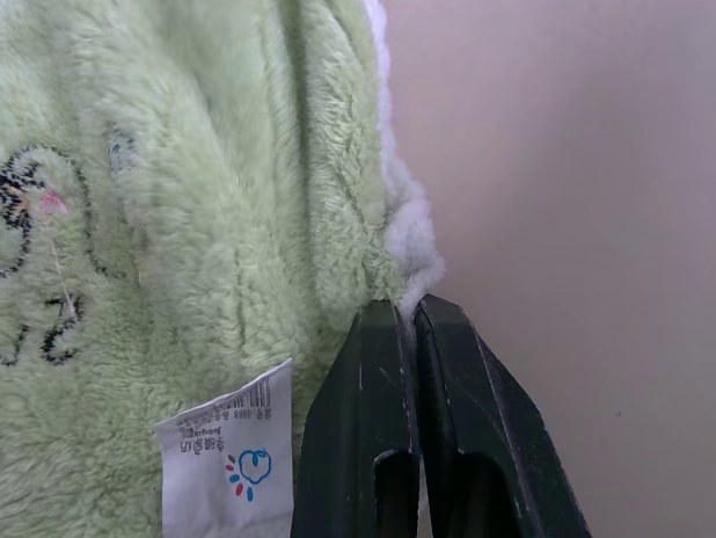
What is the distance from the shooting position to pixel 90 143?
0.091 meters

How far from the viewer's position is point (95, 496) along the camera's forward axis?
86mm

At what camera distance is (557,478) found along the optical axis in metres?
0.056

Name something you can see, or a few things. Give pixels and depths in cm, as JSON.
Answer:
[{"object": "small white label", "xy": [227, 466], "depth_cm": 8.8}]

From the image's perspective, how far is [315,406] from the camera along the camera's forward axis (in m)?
0.067

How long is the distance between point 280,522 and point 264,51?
0.302 feet

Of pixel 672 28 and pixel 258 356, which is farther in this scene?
pixel 672 28

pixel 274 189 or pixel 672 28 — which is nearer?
pixel 274 189

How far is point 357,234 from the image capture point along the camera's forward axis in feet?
0.300

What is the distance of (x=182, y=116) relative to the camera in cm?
8.7

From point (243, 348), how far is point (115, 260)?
3.1cm

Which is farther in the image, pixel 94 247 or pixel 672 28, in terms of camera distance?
pixel 672 28

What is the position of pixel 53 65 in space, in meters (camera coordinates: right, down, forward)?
(-0.061, -0.041, 0.091)

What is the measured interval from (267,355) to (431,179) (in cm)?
5.1

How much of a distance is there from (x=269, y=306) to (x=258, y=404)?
0.019 meters

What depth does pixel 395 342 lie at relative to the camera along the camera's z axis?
74 mm

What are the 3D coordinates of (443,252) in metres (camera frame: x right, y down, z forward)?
(0.018, -0.003, 0.095)

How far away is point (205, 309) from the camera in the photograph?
0.087 m
